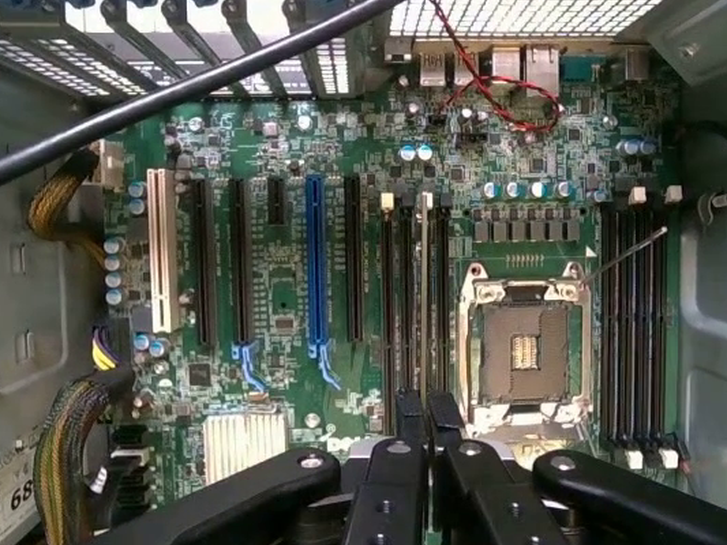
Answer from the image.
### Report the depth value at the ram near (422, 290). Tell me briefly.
In camera coordinates, the ram near (422, 290) has a depth of 296 mm.

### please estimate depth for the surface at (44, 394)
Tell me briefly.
The camera sees the surface at (44, 394) at a depth of 254 mm.

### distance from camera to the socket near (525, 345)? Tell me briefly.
The z-distance from the camera to the socket near (525, 345) is 303 mm.

